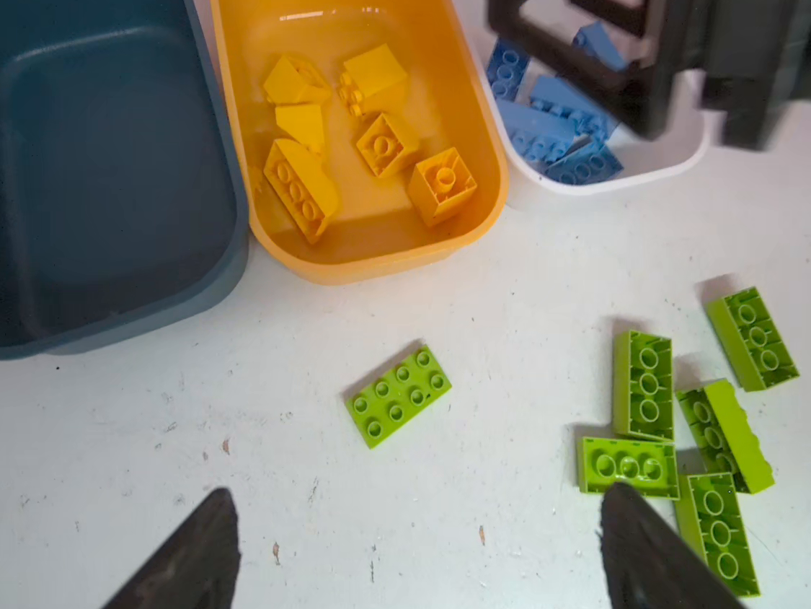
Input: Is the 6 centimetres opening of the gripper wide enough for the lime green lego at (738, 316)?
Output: Yes
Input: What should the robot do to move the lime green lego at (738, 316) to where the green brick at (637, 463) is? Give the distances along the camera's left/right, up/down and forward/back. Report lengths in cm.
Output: Left 9.1 centimetres, down 8.3 centimetres, back 3.8 centimetres
